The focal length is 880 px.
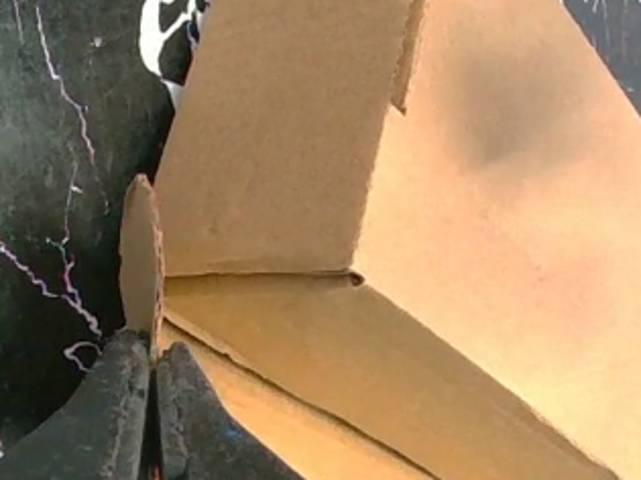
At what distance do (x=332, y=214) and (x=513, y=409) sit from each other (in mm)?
69

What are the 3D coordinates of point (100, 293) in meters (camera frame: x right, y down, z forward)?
(-0.044, 0.011, 0.172)

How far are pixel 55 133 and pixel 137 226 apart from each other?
0.103 ft

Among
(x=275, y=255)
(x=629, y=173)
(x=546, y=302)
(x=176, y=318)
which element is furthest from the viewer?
(x=629, y=173)

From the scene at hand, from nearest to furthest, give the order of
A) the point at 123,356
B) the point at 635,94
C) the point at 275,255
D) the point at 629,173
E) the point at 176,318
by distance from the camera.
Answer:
the point at 123,356 → the point at 275,255 → the point at 176,318 → the point at 629,173 → the point at 635,94

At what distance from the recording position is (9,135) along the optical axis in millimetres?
154

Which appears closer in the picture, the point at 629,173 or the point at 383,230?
the point at 383,230

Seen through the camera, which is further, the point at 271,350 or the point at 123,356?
the point at 271,350

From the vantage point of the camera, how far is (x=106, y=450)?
9.1 cm

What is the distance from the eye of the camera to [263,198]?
0.518 ft

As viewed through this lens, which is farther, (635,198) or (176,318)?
(635,198)

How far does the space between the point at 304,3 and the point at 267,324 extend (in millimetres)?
63

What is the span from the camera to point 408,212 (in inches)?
6.11

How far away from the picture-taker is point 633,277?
0.237 metres

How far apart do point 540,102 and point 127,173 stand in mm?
89

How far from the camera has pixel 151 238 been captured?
0.142m

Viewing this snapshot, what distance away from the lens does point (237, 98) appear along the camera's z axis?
174mm

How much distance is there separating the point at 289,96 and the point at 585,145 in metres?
0.082

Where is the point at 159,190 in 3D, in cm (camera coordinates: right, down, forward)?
(-3.3, -1.0, 17.5)

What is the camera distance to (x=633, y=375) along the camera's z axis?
9.22 inches

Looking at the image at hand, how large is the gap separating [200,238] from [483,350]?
58mm

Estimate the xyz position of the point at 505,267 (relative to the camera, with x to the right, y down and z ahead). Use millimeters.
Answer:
(36, 6, 183)

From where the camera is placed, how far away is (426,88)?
0.530 feet
